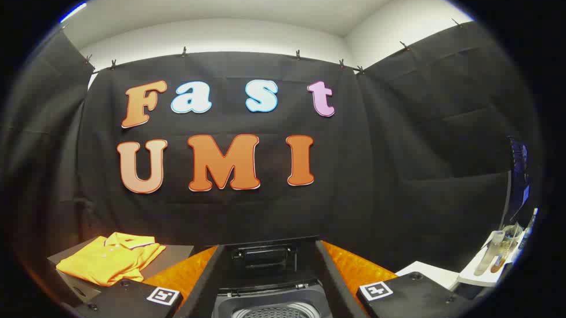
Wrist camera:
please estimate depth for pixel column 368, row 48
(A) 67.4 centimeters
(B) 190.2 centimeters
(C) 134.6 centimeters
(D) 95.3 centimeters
(C) 134.6 centimeters
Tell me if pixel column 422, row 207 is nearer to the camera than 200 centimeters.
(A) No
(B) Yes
(B) Yes
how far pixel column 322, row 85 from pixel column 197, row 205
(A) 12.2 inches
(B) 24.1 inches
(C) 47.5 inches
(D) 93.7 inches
(C) 47.5 inches
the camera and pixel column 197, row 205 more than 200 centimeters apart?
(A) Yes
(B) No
(B) No
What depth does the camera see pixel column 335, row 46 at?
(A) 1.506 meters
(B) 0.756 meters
(A) 1.506 meters
